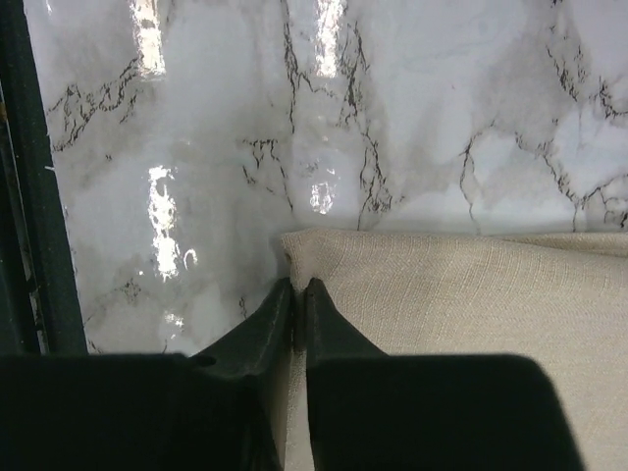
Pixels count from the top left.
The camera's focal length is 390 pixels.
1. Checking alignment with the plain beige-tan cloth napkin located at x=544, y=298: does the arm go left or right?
Right
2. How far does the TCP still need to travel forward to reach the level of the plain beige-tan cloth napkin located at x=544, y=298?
~0.5 cm
